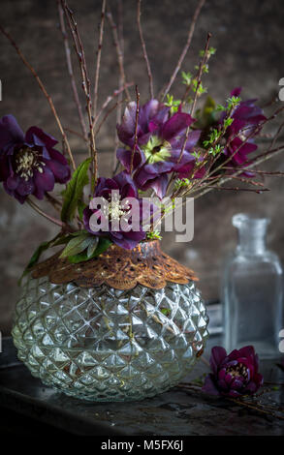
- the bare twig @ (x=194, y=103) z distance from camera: 66.1 cm
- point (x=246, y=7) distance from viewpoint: 104.8 cm
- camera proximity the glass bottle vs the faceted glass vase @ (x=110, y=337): The faceted glass vase
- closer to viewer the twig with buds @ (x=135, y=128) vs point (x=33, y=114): The twig with buds @ (x=135, y=128)
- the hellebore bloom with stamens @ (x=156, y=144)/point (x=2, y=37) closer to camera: The hellebore bloom with stamens @ (x=156, y=144)
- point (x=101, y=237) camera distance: 65.1 cm
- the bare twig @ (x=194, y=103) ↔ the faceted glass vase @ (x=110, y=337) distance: 19.9 cm
